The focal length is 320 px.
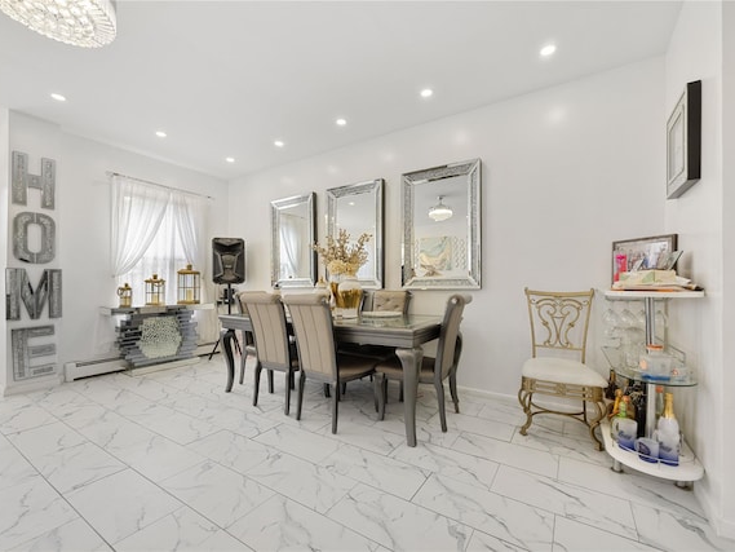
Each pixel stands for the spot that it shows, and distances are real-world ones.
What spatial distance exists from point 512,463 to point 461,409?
2.76ft

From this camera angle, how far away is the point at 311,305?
2.22 m

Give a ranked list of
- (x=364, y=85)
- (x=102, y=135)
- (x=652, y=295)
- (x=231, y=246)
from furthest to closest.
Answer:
(x=231, y=246) > (x=102, y=135) > (x=364, y=85) > (x=652, y=295)

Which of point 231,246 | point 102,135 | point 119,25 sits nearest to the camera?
point 119,25

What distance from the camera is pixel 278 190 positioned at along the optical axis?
184 inches

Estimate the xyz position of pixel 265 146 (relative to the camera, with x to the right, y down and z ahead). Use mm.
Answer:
(-1311, -1655, 4057)

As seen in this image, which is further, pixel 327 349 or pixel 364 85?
pixel 364 85

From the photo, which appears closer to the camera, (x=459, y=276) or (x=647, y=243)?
(x=647, y=243)

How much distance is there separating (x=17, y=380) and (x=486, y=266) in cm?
473

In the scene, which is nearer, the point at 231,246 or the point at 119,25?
the point at 119,25

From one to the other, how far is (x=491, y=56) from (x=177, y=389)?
4.12m

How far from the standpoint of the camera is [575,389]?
2242 mm

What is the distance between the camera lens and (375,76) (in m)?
2.68

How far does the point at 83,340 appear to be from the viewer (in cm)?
370

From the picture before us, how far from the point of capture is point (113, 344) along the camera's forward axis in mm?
3938

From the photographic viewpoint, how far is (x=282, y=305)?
2.44 meters

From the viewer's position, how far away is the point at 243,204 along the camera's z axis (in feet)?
16.9

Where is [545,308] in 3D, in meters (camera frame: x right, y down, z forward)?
(1.53, 0.28, 2.77)

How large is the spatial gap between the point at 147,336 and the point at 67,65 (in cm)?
289

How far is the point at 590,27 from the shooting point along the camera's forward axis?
2.16 m

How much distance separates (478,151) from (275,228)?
2.93m

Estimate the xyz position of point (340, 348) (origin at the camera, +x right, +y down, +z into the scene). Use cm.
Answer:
(-29, 77, 340)

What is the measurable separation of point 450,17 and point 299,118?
5.87ft
